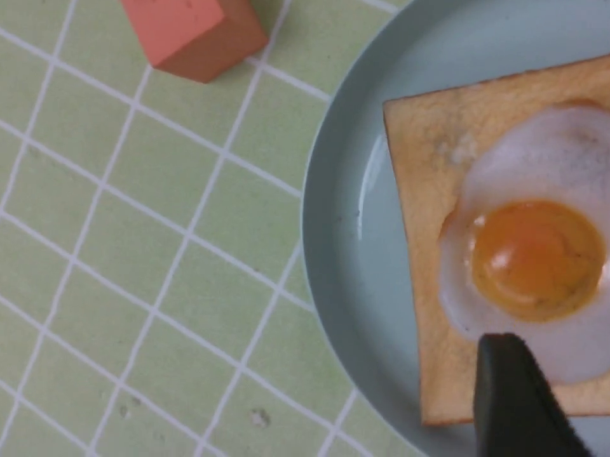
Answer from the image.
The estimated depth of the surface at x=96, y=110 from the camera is 27 cm.
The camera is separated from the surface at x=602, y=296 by 17 cm.
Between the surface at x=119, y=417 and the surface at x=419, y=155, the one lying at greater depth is the surface at x=119, y=417.
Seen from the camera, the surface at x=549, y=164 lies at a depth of 18 cm.
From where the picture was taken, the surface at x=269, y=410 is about 25 cm away.
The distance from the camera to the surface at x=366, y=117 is 22 cm.
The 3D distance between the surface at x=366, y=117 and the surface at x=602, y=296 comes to 10 cm.
